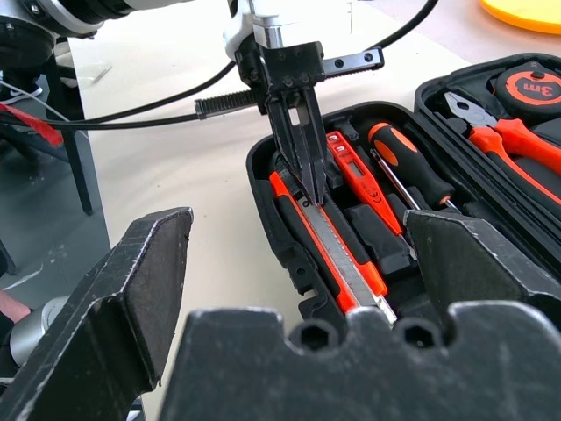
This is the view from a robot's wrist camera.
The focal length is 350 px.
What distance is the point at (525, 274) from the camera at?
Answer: 6.1 centimeters
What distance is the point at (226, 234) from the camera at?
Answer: 25.8 centimeters
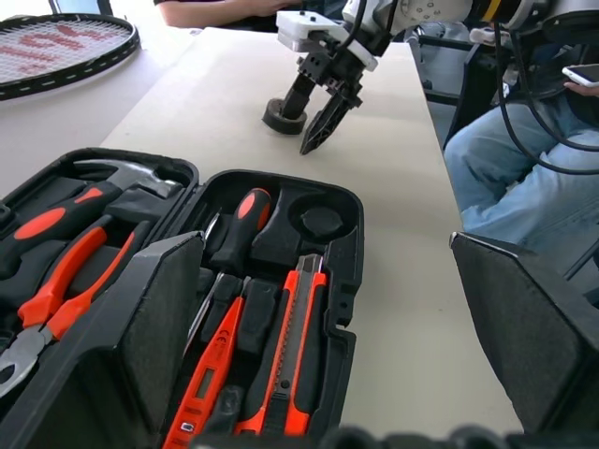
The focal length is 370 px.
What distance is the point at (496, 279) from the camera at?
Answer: 8.0 centimeters
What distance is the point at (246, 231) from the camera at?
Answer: 28.5 centimeters
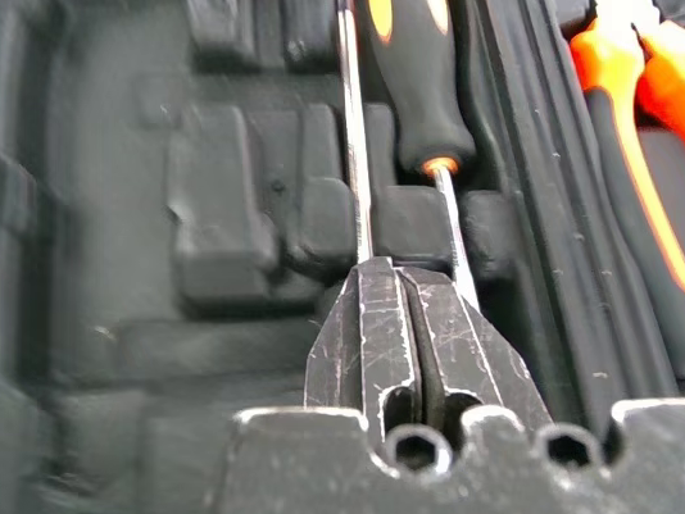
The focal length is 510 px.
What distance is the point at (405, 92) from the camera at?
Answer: 14.4 centimeters
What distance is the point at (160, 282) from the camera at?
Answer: 13.3 centimeters
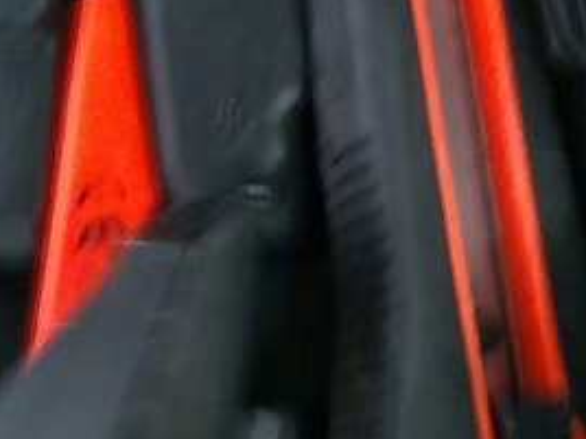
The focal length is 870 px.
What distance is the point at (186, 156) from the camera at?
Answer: 10.5 centimeters
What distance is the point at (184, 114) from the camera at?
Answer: 10.5 centimeters
